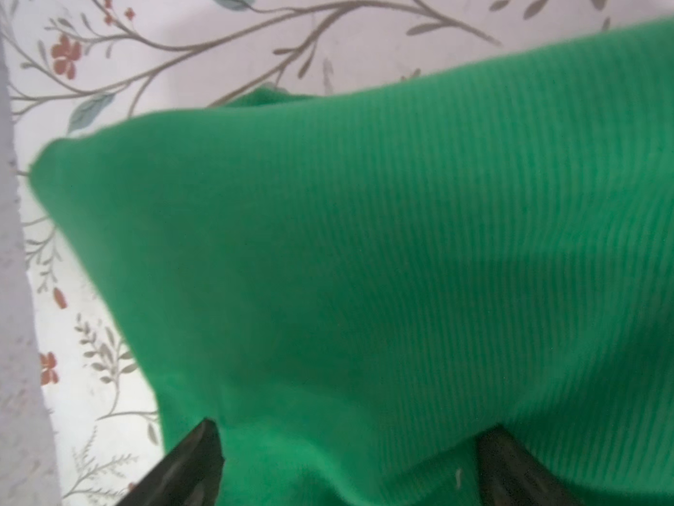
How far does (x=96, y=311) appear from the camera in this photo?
14.9 centimetres

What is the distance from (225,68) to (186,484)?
4.53 inches

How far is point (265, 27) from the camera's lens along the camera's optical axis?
10.6cm

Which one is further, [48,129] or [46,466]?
[46,466]

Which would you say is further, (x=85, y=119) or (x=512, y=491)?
(x=85, y=119)

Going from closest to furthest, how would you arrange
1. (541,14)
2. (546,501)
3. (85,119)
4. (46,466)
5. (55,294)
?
(546,501), (541,14), (85,119), (55,294), (46,466)

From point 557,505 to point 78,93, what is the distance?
0.193 meters

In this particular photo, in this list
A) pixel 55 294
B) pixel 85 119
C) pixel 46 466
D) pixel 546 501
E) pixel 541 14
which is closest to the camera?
pixel 546 501

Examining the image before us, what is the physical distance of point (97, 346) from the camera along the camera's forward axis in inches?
5.98

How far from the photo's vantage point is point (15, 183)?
154mm

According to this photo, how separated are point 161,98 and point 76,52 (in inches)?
1.70

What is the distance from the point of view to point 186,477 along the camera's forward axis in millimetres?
76

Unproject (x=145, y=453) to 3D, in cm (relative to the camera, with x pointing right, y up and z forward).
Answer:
(-8.8, -8.6, 15.3)

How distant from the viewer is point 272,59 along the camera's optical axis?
10.7cm

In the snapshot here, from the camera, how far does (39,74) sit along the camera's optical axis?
13.9 centimetres

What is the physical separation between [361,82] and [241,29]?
0.147 feet

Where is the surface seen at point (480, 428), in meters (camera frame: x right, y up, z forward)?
(0.035, -0.040, 0.076)

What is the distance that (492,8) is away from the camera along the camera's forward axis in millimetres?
86

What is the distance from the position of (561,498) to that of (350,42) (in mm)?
118

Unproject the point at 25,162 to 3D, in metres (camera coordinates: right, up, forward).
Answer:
(-0.136, 0.037, 0.149)

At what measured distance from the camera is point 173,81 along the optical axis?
0.393 ft

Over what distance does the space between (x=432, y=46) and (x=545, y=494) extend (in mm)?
106

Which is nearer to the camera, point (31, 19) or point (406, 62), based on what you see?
point (406, 62)
